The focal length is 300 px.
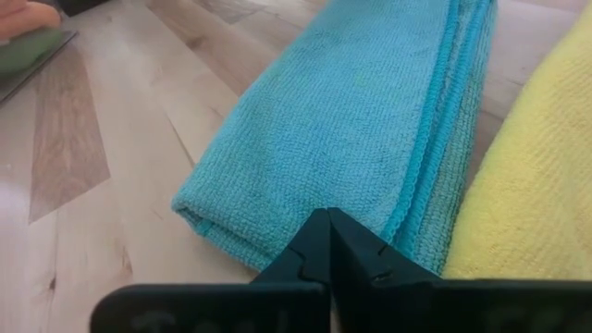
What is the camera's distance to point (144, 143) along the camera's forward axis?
155 millimetres

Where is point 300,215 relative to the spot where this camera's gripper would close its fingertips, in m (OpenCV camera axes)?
(-0.010, -0.001, 0.001)

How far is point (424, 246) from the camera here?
9.9 centimetres

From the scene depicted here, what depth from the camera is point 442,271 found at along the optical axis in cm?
9.3

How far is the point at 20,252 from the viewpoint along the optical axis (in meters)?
0.13

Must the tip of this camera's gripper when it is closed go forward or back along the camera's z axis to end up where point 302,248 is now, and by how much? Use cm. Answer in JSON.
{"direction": "back", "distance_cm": 3.6}

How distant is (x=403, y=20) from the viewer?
17.3 centimetres

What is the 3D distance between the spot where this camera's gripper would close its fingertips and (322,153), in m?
0.03

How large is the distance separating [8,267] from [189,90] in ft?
0.38

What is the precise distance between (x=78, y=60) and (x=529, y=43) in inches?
12.18

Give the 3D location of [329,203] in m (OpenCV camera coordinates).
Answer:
(0.012, 0.013, 0.112)

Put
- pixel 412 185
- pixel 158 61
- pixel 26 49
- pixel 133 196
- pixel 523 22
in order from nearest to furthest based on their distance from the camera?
pixel 412 185
pixel 133 196
pixel 523 22
pixel 158 61
pixel 26 49

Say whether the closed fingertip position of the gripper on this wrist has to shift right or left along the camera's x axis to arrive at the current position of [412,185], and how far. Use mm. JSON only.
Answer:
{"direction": "right", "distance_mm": 32}

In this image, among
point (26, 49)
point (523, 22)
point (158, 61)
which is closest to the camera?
point (523, 22)

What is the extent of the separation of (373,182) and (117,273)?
4.02 inches

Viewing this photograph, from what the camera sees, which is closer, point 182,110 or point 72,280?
point 72,280

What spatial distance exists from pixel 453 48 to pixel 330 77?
66 millimetres

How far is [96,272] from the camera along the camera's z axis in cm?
11.3

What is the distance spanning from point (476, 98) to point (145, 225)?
152 mm

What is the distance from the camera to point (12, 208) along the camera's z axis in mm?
145

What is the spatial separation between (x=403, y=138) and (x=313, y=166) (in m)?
0.04

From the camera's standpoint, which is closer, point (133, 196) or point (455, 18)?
point (133, 196)

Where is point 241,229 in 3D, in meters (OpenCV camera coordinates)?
(-0.020, 0.022, 0.105)

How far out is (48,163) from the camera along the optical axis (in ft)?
0.53

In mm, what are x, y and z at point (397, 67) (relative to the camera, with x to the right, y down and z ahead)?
(50, -50, 150)

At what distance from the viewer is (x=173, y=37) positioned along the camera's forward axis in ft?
0.75

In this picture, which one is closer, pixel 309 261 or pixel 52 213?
pixel 309 261
